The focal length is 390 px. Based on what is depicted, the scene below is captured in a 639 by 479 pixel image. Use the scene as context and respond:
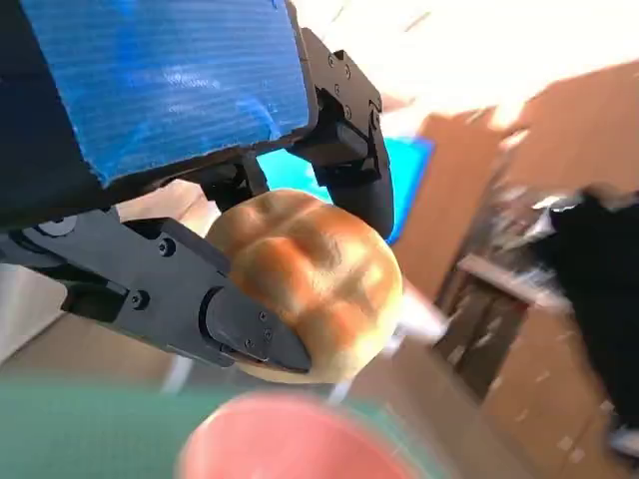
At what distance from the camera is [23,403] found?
0.351 metres

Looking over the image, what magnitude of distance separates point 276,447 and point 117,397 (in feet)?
0.595

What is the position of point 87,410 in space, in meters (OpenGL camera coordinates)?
(-0.223, -0.163, -0.374)

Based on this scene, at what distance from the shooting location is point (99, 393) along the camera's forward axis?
1.316ft

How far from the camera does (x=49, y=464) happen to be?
1.010ft

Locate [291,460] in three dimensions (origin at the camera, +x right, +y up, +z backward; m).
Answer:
(-0.025, -0.200, -0.356)

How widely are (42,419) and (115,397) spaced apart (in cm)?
7.0

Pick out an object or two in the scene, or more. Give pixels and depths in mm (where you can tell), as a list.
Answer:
- roll (310, 279)
- blurred pink bowl (284, 439): 356 mm

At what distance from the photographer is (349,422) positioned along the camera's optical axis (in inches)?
14.33

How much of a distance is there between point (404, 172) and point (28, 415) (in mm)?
1035

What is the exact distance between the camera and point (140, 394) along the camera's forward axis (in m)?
0.425

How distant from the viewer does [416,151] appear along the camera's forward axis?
1.158 metres

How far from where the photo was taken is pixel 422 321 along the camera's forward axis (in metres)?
1.119

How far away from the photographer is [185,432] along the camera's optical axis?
0.400 meters
